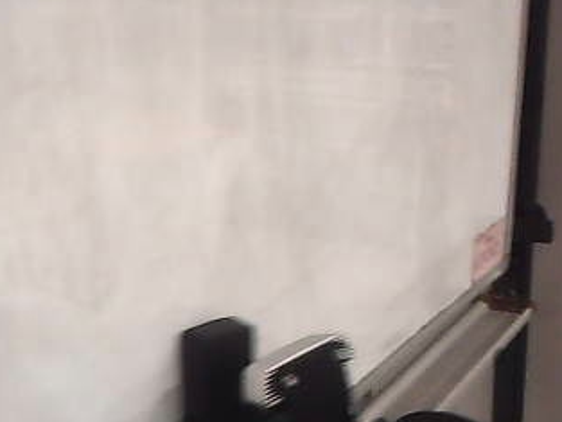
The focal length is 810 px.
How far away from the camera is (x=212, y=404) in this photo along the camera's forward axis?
0.512m

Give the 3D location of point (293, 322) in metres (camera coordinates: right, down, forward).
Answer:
(0.010, 0.088, 0.641)

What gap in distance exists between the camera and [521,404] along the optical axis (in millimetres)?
1131

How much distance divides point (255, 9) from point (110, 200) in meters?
0.170

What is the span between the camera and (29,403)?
42.3 cm

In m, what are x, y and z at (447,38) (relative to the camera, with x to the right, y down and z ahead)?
(0.155, -0.160, 0.811)

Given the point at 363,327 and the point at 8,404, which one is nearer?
the point at 8,404

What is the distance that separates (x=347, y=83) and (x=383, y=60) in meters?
0.061

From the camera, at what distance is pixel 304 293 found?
64.8 centimetres

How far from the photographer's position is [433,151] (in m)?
0.820

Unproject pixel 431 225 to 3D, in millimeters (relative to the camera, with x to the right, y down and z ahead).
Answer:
(151, 16, 846)

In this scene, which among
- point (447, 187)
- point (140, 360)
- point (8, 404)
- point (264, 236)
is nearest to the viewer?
point (8, 404)

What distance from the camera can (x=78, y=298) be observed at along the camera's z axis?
1.453ft

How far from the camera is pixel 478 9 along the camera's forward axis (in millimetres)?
864

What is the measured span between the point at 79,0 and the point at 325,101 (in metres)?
0.257

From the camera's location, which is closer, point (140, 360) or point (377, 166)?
point (140, 360)

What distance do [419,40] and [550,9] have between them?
0.336 m

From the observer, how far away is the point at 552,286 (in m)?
1.102

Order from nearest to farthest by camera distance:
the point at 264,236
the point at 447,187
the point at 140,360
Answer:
the point at 140,360 → the point at 264,236 → the point at 447,187

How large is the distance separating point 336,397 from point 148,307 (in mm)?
128

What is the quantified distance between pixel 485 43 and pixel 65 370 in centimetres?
61.9

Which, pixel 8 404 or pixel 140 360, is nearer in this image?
pixel 8 404

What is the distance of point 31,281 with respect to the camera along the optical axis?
1.357 feet
